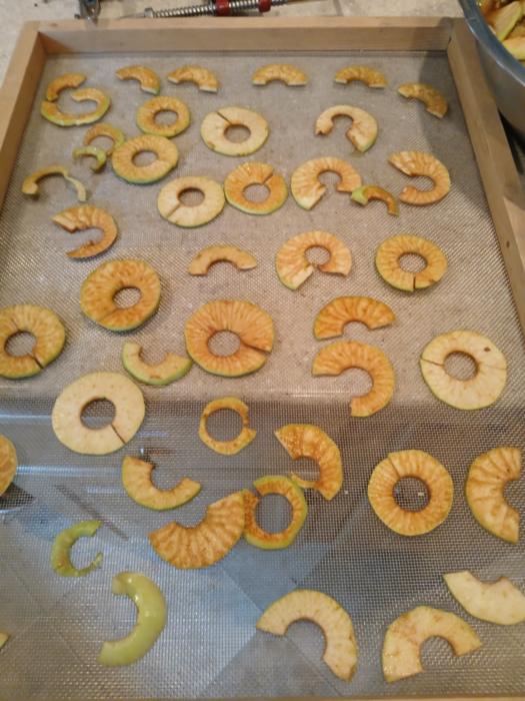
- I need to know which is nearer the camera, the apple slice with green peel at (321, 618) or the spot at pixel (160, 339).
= apple slice with green peel at (321, 618)
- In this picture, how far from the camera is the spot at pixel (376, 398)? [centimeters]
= 60.4
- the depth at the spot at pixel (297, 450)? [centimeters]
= 58.7
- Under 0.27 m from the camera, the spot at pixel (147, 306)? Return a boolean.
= false
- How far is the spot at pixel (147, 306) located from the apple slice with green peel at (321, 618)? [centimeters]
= 27.8
